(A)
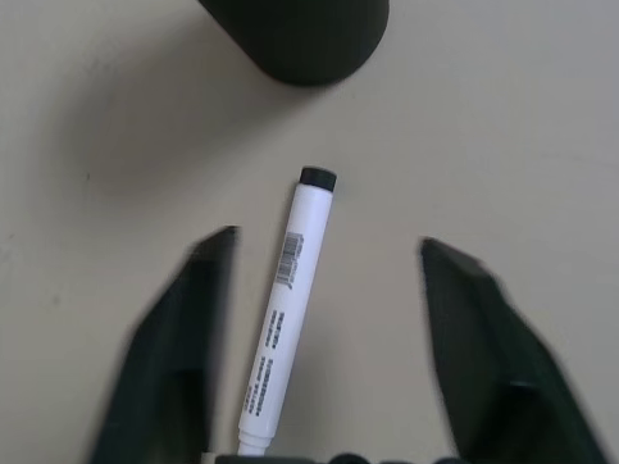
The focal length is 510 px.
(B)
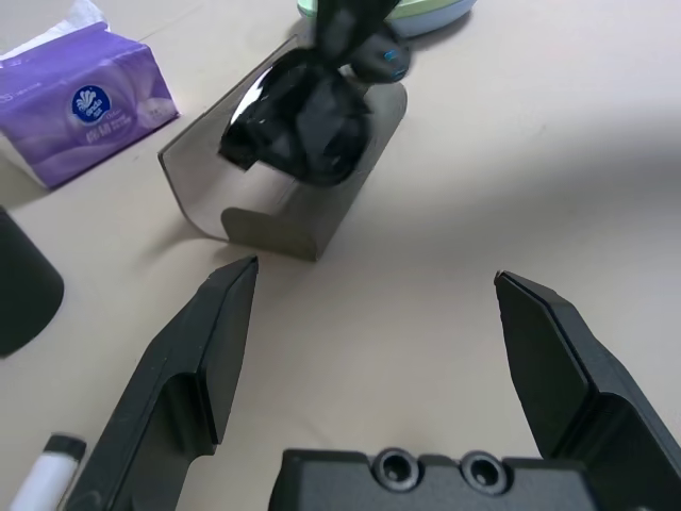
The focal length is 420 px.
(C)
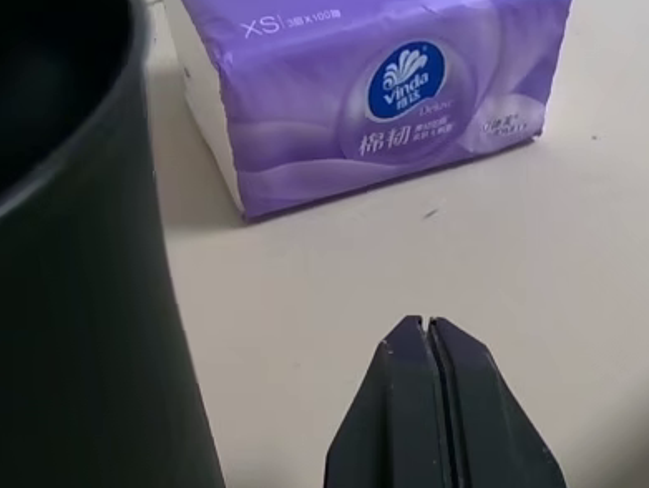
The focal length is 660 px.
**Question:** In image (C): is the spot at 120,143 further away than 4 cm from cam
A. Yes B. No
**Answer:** A

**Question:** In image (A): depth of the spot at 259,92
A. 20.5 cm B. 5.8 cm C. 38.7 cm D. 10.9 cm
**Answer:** A

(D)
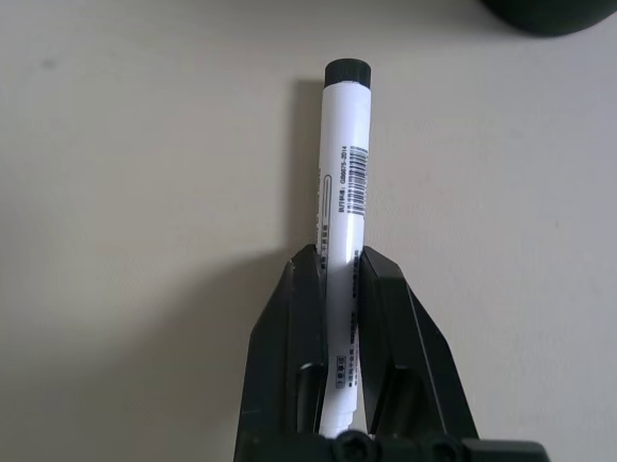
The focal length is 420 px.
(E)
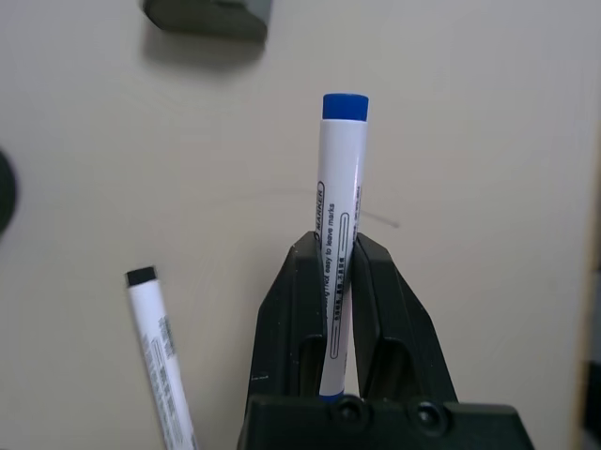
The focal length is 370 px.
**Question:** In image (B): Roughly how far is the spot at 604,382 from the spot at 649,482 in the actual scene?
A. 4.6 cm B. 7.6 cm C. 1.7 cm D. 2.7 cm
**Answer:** C

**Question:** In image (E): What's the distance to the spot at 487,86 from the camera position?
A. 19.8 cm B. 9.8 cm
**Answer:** A

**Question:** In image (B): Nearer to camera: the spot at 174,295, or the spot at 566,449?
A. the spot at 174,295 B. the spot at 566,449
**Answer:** B

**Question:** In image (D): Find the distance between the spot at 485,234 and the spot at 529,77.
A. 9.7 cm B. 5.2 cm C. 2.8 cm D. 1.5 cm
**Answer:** B

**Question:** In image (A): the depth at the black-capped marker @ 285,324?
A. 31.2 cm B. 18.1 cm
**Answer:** B

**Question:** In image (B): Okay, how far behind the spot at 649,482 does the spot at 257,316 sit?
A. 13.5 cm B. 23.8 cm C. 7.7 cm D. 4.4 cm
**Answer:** A

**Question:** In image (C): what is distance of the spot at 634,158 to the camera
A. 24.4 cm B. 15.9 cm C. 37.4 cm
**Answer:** A

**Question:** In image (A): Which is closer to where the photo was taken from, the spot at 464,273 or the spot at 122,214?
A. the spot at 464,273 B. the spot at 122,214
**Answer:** A

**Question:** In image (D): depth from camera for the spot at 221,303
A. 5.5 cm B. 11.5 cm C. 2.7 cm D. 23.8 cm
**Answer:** B

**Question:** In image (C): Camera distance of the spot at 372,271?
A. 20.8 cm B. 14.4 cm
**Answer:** A

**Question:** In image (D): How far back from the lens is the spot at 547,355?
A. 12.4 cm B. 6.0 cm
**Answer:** A

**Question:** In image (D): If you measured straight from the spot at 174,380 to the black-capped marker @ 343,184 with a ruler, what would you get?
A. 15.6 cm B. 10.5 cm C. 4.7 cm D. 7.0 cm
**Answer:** D

